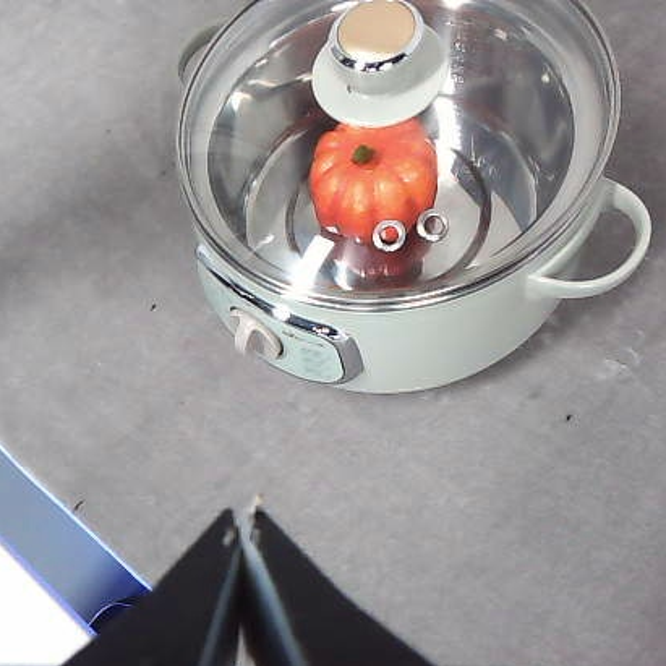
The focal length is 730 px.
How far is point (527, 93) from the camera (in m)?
0.443
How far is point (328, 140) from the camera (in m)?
0.454
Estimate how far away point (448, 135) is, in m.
0.502
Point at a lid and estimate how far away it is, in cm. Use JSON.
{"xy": [263, 115], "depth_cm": 49.6}
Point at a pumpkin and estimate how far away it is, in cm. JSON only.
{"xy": [367, 179], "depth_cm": 43.4}
